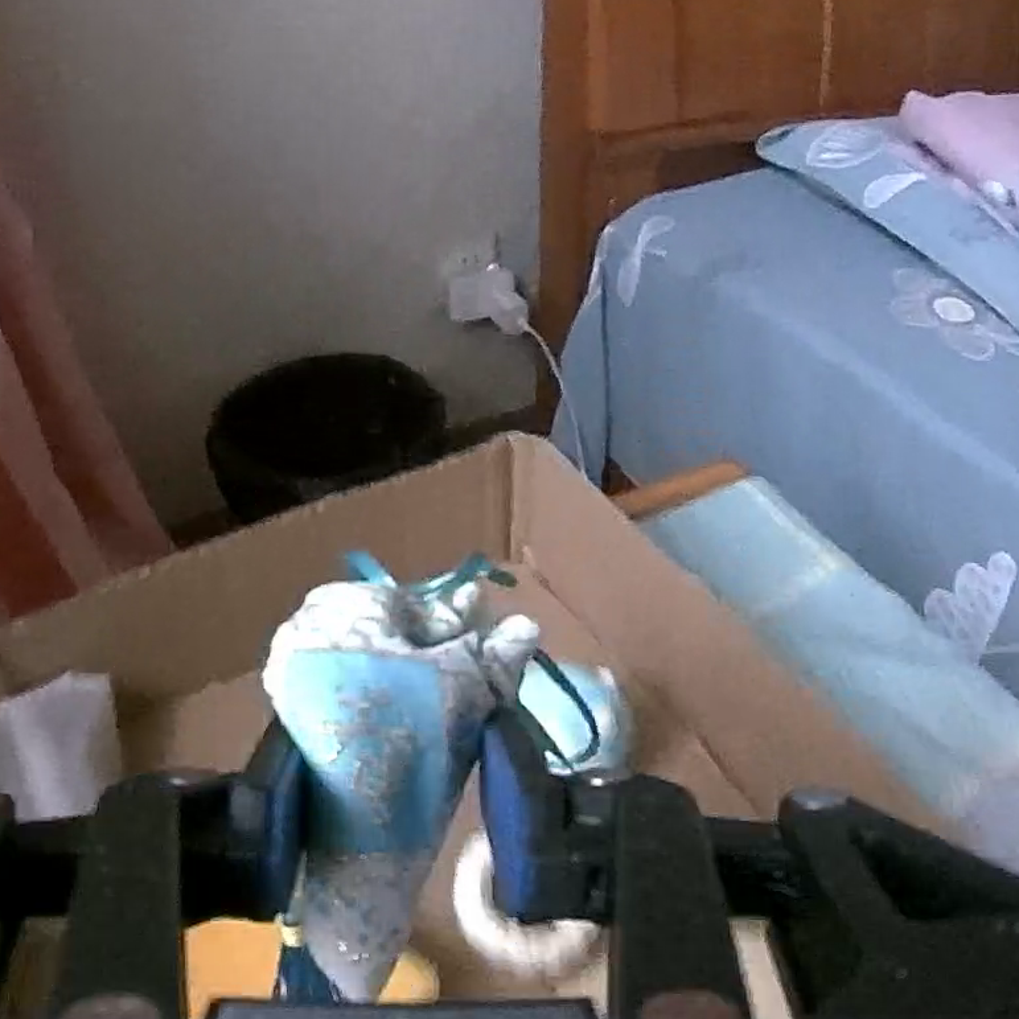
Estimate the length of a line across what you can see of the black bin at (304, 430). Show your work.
Real size ≈ 26.3 cm
Opposite edges: (209, 462), (434, 386)
Apparent size = sqrt((434 - 209)^2 + (462 - 386)^2) = 237 px
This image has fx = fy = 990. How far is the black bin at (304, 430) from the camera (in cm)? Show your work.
Depth = focal length * real size / apparent size = 990 * 26.3 / 237 = 109.9 cm
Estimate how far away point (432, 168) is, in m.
1.11
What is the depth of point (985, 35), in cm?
115.4
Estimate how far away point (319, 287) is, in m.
1.13
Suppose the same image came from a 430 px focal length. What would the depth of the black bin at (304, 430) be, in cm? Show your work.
Depth = focal length * real size / apparent size = 430 * 26.3 / 237 = 47.7 cm
